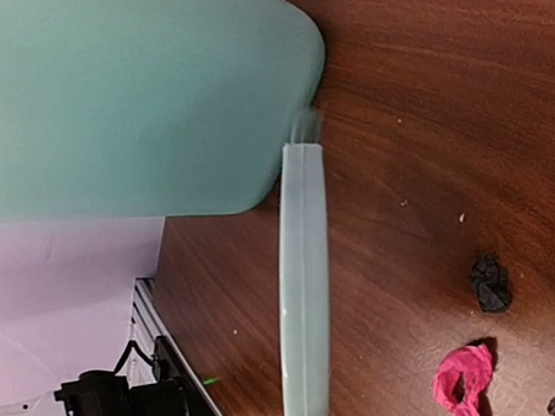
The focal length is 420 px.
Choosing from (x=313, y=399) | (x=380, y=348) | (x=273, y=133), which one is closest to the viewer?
(x=313, y=399)

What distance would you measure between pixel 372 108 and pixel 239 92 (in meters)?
0.085

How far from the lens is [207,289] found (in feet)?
1.405

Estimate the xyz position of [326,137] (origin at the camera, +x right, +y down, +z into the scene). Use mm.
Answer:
(35, -50, 292)

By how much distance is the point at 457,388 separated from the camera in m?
0.196

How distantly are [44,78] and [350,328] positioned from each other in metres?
0.236

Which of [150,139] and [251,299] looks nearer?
[150,139]

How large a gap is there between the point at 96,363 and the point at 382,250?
0.612 meters

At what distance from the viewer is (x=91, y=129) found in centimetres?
21.7

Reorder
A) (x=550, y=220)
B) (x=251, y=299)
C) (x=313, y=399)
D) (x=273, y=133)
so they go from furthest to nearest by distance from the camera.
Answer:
(x=251, y=299) → (x=273, y=133) → (x=550, y=220) → (x=313, y=399)

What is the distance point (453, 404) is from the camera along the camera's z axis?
0.625 ft

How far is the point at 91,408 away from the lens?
0.361 m

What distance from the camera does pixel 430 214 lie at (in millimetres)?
222

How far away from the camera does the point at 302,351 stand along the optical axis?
0.081m

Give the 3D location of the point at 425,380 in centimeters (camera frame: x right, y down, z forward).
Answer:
(8.5, 9.9, 21.5)

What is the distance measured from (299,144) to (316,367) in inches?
2.21

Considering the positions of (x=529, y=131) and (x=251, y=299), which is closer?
(x=529, y=131)

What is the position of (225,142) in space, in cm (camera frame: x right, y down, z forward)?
(-3.5, -4.4, 27.8)

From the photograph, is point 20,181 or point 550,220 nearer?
point 550,220

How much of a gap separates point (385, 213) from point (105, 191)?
177 mm

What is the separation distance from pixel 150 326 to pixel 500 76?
53.7 centimetres

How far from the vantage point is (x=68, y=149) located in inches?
8.47

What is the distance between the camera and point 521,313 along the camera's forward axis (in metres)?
0.174
